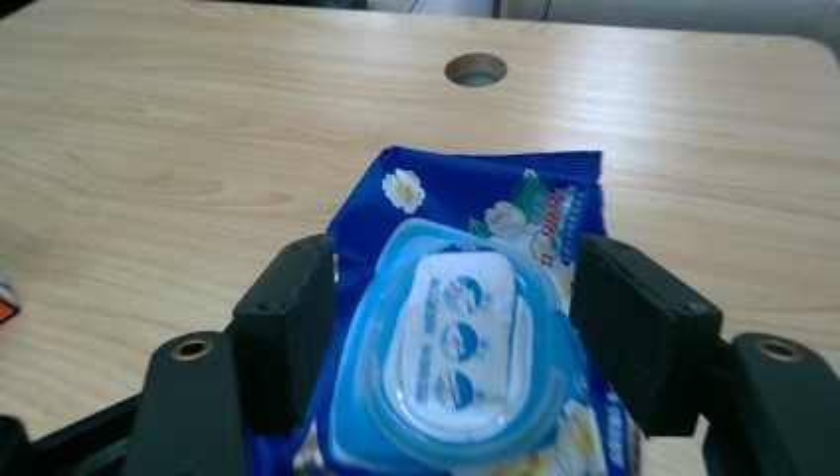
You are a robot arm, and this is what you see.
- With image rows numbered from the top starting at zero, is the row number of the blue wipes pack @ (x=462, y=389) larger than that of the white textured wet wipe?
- yes
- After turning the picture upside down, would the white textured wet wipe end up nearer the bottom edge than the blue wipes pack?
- yes
